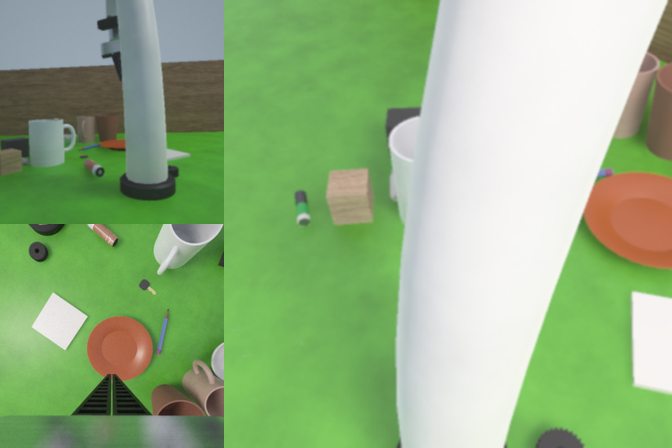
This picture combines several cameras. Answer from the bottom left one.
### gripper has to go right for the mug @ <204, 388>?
Yep.

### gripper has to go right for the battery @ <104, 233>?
Nope.

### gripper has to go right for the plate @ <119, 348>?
Yep.

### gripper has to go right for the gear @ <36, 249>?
Nope.

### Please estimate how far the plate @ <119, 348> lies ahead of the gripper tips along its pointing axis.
20.6 centimeters.

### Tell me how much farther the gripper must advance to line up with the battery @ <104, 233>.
19.4 centimeters.

